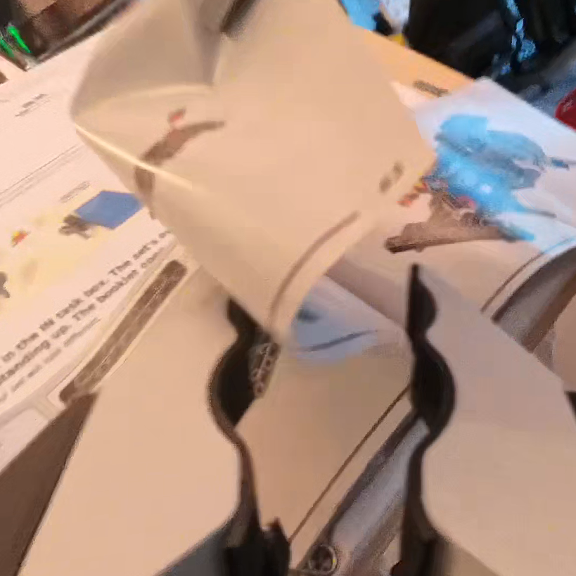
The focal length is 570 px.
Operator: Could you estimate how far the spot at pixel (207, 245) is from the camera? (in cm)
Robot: 10.0 cm.
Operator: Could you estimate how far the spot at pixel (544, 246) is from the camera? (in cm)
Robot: 21.0 cm.
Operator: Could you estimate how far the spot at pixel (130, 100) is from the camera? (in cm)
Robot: 12.0 cm.
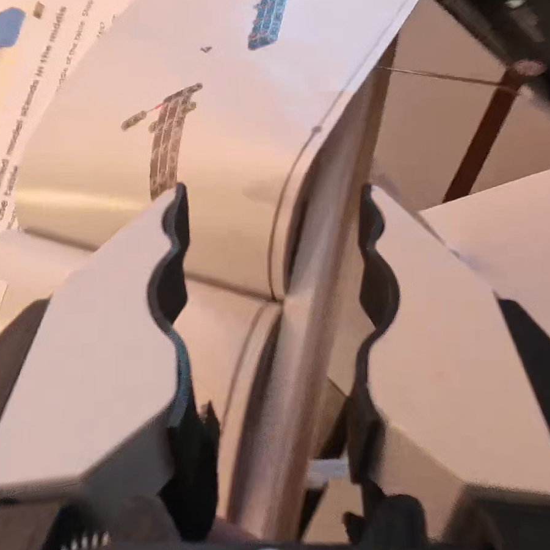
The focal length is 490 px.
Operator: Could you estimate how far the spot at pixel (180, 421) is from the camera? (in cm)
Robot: 7.3 cm.
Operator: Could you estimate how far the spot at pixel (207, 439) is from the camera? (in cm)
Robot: 15.5 cm.
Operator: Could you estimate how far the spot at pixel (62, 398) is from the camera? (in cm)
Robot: 7.4 cm.
